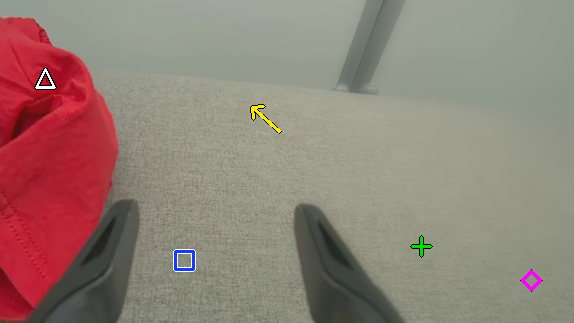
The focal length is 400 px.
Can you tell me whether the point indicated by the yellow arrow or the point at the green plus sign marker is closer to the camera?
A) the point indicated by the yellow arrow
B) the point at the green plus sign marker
B)
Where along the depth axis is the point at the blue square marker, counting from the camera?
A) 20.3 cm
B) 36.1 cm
A)
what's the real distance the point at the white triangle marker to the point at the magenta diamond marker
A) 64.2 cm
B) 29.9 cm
B)
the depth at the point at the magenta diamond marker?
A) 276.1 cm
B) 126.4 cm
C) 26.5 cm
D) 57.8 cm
C)
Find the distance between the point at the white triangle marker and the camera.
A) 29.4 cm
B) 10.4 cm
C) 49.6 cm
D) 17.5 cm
D)
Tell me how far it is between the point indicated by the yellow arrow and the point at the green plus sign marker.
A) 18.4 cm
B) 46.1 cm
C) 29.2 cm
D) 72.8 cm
A)
